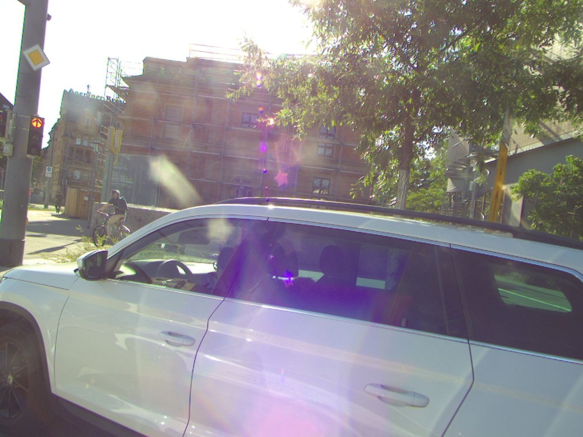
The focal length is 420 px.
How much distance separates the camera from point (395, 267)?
6.04ft

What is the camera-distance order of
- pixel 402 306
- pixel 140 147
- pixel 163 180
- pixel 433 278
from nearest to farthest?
pixel 433 278, pixel 402 306, pixel 163 180, pixel 140 147

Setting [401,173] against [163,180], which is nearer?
[401,173]

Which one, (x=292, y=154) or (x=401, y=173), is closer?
(x=401, y=173)

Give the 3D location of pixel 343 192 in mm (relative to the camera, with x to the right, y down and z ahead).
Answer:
(4015, -1922, 33532)

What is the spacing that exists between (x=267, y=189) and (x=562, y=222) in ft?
61.9

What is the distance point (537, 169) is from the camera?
86.5ft

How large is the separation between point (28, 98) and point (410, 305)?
9109 mm

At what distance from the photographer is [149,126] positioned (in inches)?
1304

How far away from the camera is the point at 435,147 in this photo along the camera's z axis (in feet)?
16.2

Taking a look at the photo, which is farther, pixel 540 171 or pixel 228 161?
pixel 228 161

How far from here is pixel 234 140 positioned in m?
32.4

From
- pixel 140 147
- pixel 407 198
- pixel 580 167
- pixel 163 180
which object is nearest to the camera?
pixel 407 198

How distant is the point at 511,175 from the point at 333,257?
30922 mm

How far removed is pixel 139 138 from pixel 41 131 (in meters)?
25.2

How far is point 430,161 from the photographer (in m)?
5.51

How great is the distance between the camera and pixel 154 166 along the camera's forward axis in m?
24.0

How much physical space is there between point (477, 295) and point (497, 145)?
3674 mm

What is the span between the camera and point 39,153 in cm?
864

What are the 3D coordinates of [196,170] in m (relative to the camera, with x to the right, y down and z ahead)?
(-7.59, -3.67, 33.19)

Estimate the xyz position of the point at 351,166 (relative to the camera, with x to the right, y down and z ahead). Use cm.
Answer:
(468, -390, 3354)

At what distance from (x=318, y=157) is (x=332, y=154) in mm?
1156

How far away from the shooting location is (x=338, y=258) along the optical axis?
1849 millimetres
